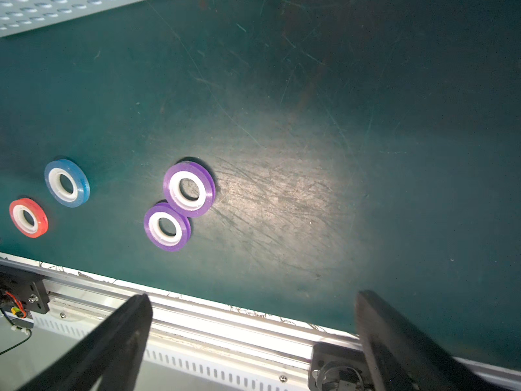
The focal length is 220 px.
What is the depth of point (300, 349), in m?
0.26
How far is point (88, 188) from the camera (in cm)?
25.4
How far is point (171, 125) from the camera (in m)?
0.21
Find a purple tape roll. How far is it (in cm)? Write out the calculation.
Location: (187, 170)
Opposite edges: (177, 164), (202, 214)
Apparent span = √((202 - 177)² + (214 - 164)²) = 56 px
Actual span ≈ 5.3 cm
Distance = focal length × actual span / apparent span = 220 × 5.3 / 56 = 20.8 cm
